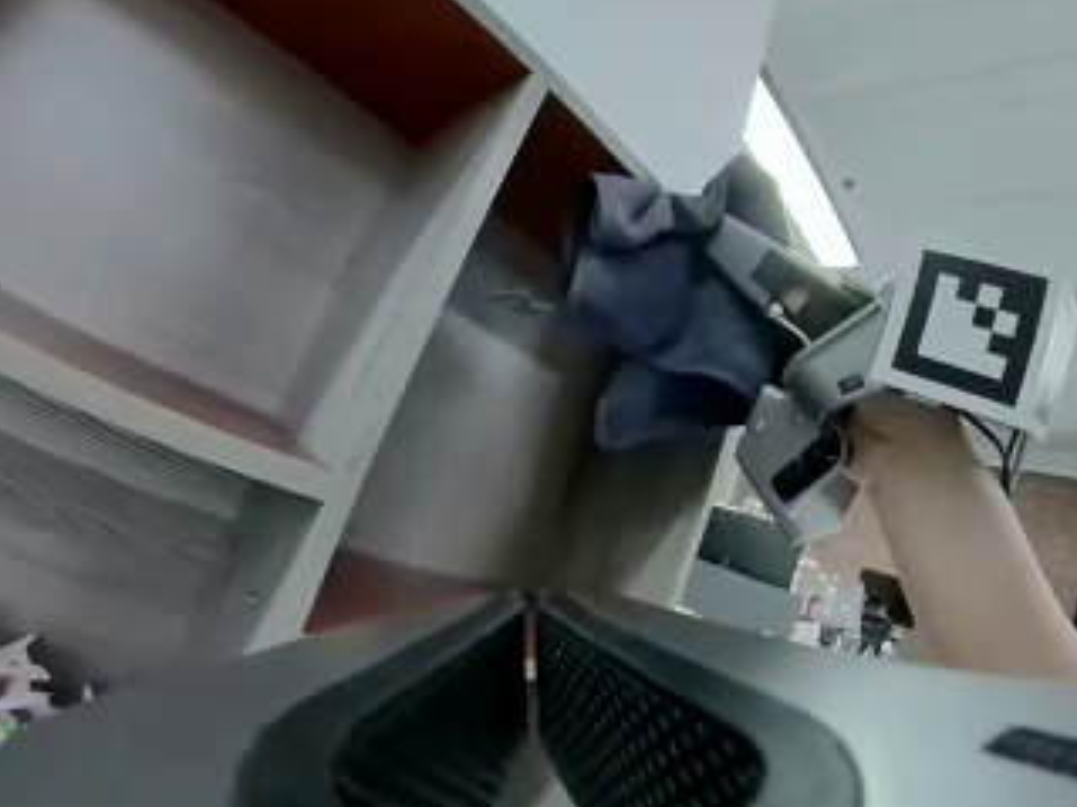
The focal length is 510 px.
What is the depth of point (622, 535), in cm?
37.7
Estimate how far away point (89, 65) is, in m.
0.206
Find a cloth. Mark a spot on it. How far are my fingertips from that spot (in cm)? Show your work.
Where the fingertips would meet: pixel (563, 581), depth: about 11.0 cm
Cloth: pixel (687, 335), depth: about 28.4 cm
Forward = object depth - fingertip depth = 28.4 - 11.0 = 17.4 cm
Right of the fingertips: about 8.3 cm
Down from the fingertips: about -6.0 cm
Distance = sqrt(forward^2 + right^2 + down^2) = sqrt(17.4^2 + 8.3^2 + (-6.0)^2) = 20.2 cm
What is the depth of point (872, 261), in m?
2.582
